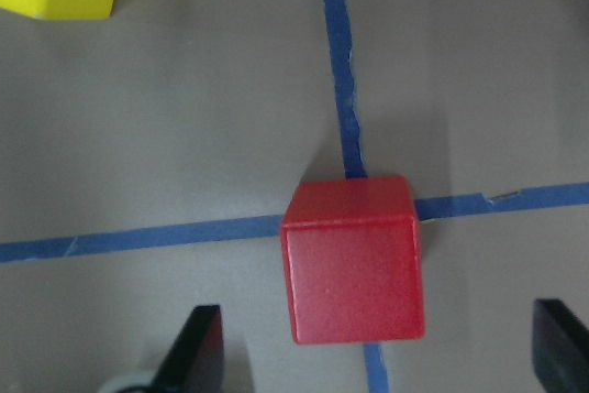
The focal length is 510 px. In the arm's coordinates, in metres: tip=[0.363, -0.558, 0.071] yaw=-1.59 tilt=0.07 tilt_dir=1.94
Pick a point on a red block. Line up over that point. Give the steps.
Red block: at (349, 232)
Going straight down, the gripper lands at: (373, 281)
Offset right in the picture ~ -0.008 m
Offset up in the picture ~ 0.018 m
Picture right, in the arm's axes = (cos(yaw), sin(yaw)) = (cos(-1.59), sin(-1.59)) = (-0.019, -1.000)
Picture up, in the arm's axes = (-sin(yaw), cos(yaw)) = (1.000, -0.019)
Move = offset right * picture right + offset up * picture up = -0.008 * (-0.019, -1.000) + 0.018 * (1.000, -0.019) = (0.018, 0.008) m
Goal = tip + move = (0.363, -0.558) + (0.018, 0.008) = (0.381, -0.550) m
Length of the move = sqrt(0.018**2 + 0.008**2) = 0.01970 m
Lined up before the move (within 0.02 m)? 0.01970 < 0.02, so yes
